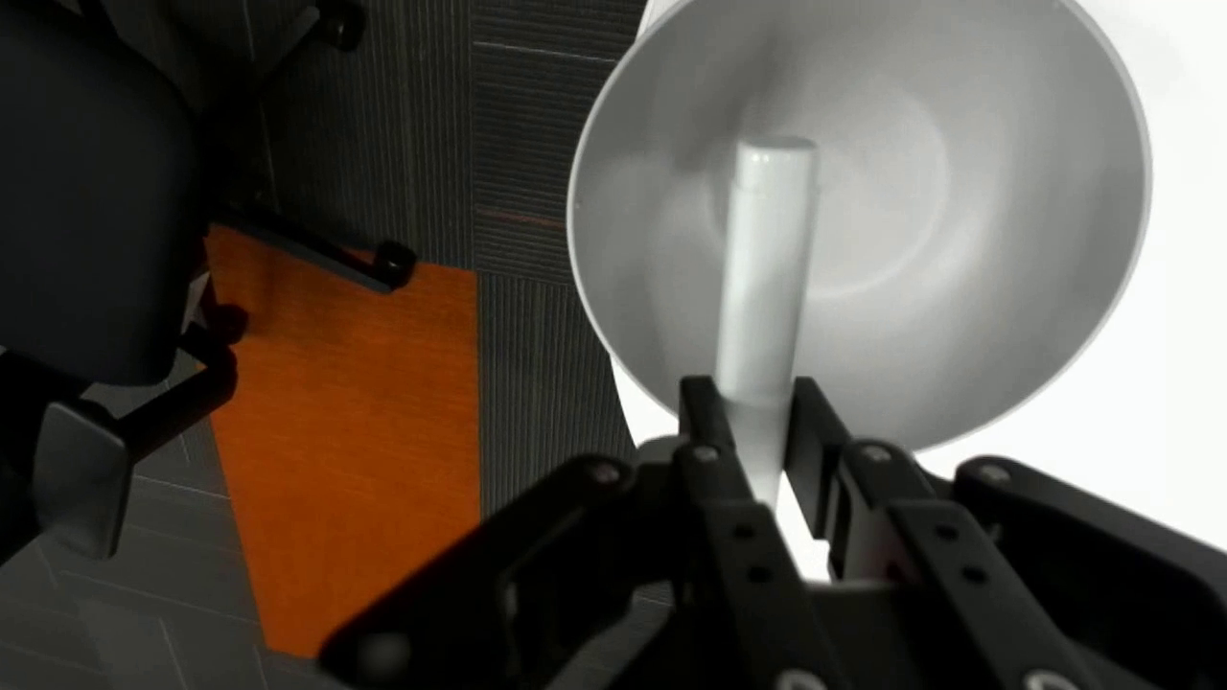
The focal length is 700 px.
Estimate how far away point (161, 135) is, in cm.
66.5
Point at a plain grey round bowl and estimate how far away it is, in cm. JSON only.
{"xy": [1007, 316], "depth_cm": 24.5}
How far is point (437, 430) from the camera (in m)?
1.312
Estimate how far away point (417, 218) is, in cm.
111.1
